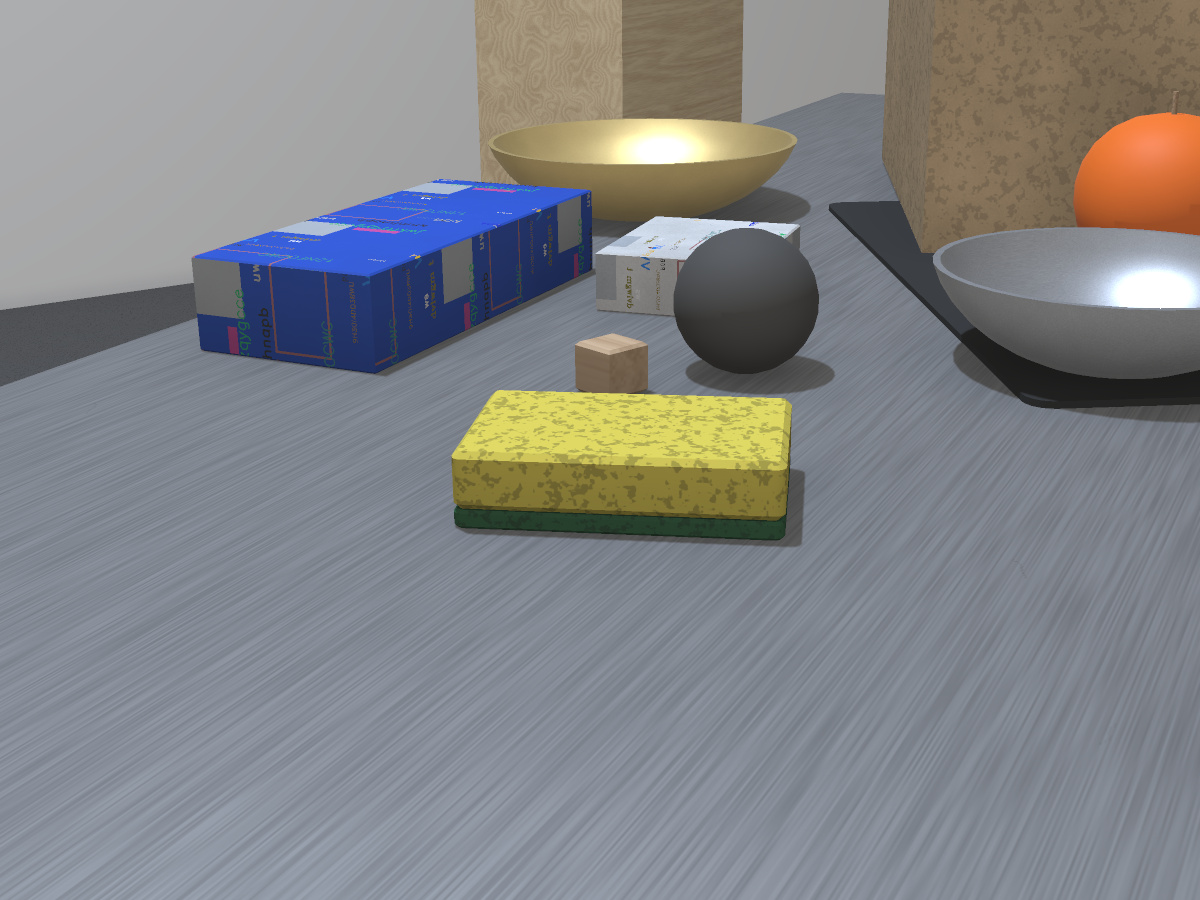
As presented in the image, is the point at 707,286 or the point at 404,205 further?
the point at 404,205

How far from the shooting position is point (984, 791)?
1.111 ft

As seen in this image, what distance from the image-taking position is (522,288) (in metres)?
0.737

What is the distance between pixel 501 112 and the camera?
2.402m

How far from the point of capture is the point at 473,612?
1.397ft

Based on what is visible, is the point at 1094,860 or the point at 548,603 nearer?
the point at 1094,860

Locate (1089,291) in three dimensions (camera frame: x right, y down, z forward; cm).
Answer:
(20.9, -6.8, 68.1)

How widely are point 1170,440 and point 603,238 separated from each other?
1.299ft

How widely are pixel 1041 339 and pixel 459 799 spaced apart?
33.4 centimetres

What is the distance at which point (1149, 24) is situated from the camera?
2.523ft

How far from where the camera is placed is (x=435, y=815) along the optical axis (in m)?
0.333

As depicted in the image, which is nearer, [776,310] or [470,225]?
[776,310]

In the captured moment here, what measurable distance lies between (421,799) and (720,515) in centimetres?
15.9

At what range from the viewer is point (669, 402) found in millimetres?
516

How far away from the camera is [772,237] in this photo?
610 mm

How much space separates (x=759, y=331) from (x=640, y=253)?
128 millimetres

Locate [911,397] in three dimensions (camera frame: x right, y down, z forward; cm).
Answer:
(11.7, -2.0, 59.8)
